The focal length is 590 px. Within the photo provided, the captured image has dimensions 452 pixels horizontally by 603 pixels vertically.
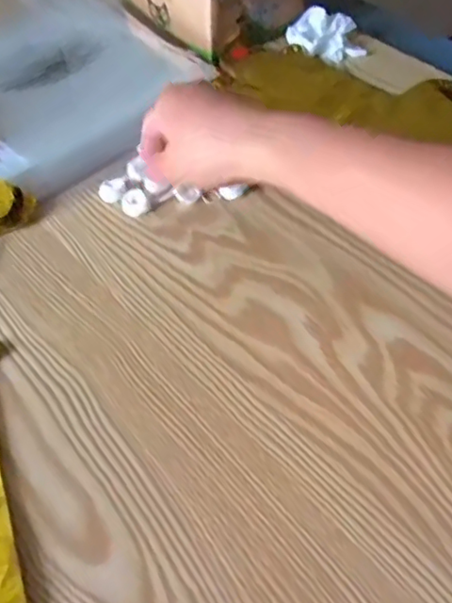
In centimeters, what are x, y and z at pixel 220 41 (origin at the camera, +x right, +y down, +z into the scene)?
(-0.5, -25.8, 57.7)

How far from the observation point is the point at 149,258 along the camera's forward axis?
44.4 cm

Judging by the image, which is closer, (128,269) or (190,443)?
(190,443)

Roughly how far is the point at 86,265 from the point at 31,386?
103 millimetres

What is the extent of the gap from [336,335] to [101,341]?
15.8 cm

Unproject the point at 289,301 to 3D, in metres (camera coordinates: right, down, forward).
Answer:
(0.045, 0.000, 0.411)

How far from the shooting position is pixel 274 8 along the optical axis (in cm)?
59.1

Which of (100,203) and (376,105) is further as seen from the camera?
(376,105)

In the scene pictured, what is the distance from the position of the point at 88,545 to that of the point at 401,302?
0.246 meters

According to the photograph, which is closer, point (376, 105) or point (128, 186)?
point (128, 186)

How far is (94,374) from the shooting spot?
1.268 feet

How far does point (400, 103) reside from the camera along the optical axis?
554 millimetres

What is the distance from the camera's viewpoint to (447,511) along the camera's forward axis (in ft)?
1.053

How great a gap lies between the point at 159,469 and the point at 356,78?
0.424 meters

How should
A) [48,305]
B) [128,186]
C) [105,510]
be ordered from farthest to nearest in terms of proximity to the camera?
[128,186] > [48,305] > [105,510]

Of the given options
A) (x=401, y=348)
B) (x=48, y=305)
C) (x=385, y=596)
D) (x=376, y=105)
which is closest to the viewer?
(x=385, y=596)

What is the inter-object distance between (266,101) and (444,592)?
0.435m

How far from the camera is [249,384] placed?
374 millimetres

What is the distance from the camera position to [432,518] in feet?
1.048

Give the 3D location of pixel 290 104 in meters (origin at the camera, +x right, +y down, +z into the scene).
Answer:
(0.062, -0.191, 0.560)

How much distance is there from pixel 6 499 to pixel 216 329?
15.9 centimetres

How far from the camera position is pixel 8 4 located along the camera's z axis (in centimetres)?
66.3

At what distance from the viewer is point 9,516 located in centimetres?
33.4
